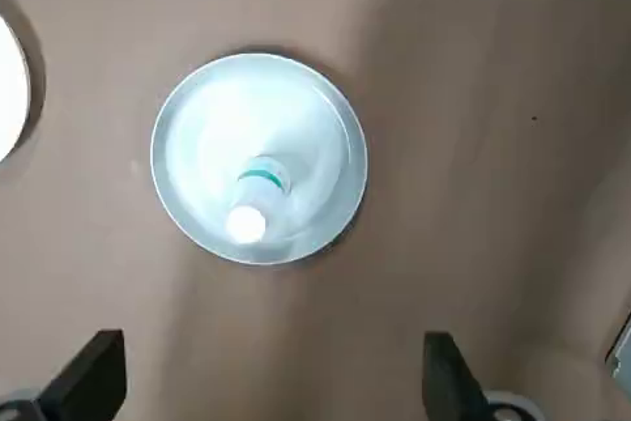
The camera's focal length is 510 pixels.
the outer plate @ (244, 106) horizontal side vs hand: left
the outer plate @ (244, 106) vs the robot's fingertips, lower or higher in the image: higher
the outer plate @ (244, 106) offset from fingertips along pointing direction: 0.285 m
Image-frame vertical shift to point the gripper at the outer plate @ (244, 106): up
